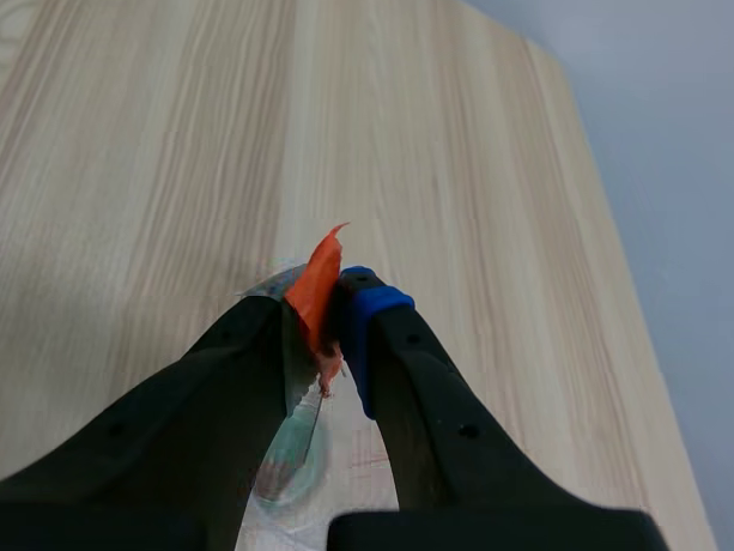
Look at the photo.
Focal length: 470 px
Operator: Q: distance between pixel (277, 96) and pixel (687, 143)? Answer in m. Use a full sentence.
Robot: The estimated distance from pixel (687, 143) to pixel (277, 96) is 0.593 m.
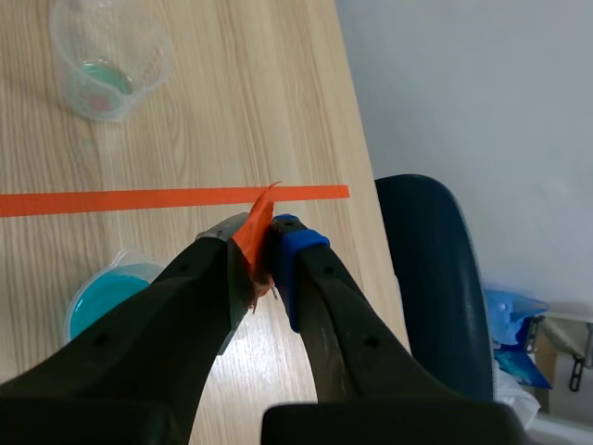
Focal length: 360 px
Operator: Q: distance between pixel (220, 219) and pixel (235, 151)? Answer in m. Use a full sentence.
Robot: The estimated distance from pixel (235, 151) to pixel (220, 219) is 0.091 m.
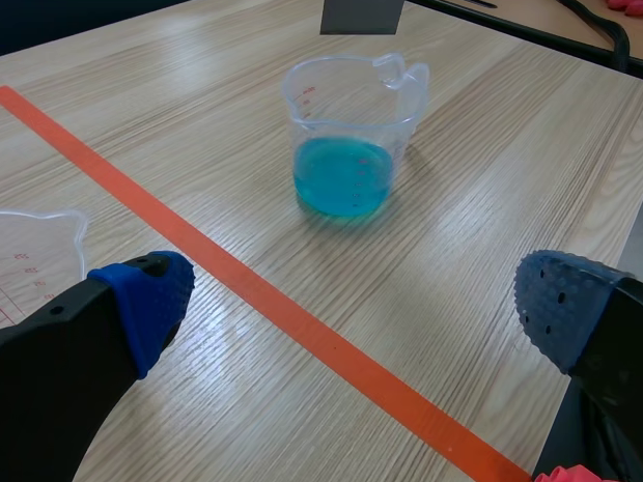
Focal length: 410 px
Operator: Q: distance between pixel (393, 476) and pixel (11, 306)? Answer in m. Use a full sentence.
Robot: The estimated distance from pixel (11, 306) to pixel (393, 476) is 0.237 m.
